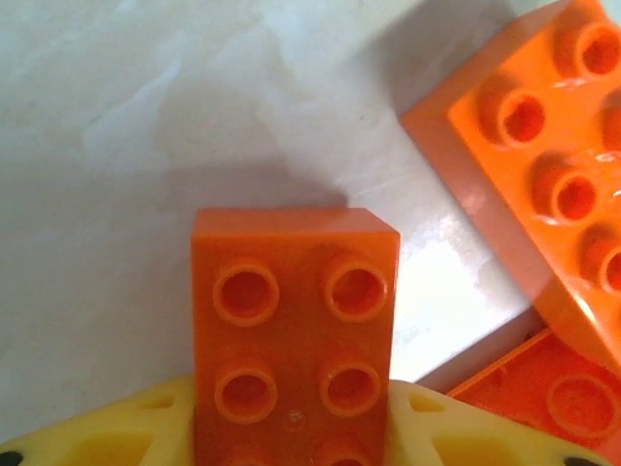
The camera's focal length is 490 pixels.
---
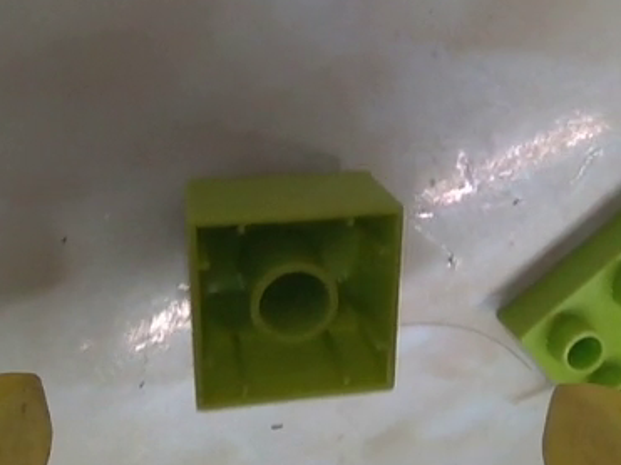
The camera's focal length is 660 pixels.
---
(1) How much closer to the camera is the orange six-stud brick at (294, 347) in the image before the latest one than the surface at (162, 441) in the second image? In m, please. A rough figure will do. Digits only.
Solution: 0.05
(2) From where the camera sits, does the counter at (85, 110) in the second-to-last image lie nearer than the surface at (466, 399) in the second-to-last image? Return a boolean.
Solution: true
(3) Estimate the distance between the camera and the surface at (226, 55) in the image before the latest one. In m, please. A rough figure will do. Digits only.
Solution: 0.08
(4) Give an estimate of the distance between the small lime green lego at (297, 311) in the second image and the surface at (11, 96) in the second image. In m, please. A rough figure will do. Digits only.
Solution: 0.06
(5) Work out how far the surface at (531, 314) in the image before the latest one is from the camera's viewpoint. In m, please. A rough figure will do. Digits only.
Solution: 0.11
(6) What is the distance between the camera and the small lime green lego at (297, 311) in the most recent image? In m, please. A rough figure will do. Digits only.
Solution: 0.11
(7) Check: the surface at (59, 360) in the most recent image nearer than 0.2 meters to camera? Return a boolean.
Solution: true
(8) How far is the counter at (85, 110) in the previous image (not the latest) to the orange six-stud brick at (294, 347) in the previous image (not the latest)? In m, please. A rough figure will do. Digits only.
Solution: 0.05
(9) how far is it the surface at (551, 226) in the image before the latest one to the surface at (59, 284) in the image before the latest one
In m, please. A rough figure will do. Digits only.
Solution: 0.09
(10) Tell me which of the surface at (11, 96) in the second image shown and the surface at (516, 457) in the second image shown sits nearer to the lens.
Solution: surface at (11, 96) in the second image shown
